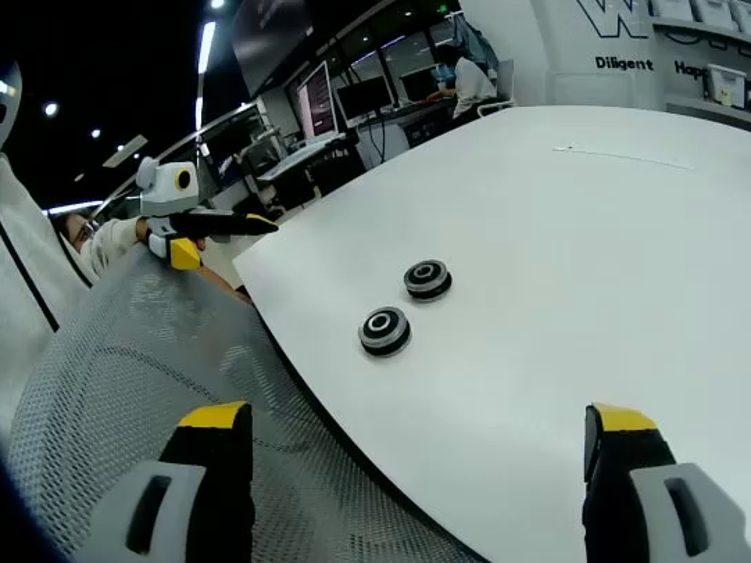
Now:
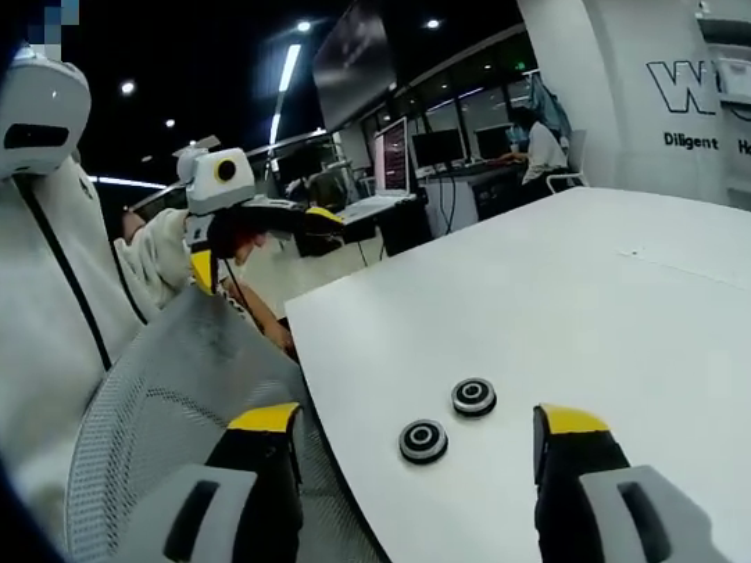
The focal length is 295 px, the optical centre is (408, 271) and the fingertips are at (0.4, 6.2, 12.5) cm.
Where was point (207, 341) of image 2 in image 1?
[154, 297]
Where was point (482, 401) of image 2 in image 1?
[435, 278]
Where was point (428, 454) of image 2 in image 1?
[390, 340]
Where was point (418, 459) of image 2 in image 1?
[381, 348]
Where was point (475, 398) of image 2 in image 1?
[428, 277]
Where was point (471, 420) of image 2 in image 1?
[428, 302]
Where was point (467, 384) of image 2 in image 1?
[418, 267]
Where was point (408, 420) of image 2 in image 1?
[365, 313]
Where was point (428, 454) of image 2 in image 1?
[389, 340]
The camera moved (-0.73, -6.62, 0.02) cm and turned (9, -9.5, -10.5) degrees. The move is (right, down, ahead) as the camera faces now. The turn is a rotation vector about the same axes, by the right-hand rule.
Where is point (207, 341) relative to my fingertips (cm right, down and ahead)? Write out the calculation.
Match in image 1: (154, 297)
Lens distortion: too large to triangulate
Depth ~ 26.1 cm
Right of the camera ~ -22.0 cm
Down from the camera ~ 7.6 cm
Offset = (right, down, depth) - fingertips = (-22.0, 7.6, 26.1) - (0.4, 6.2, 12.5) = (-22.4, 1.4, 13.6) cm
Between the fingers? no
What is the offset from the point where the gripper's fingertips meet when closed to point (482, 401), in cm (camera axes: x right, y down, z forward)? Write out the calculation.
Match in image 1: (435, 278)
Lens distortion: too large to triangulate
Depth ~ 24.9 cm
Right of the camera ~ 6.8 cm
Down from the camera ~ 12.0 cm
Offset = (right, down, depth) - fingertips = (6.8, 12.0, 24.9) - (0.4, 6.2, 12.5) = (6.4, 5.8, 12.4) cm
Between the fingers? no
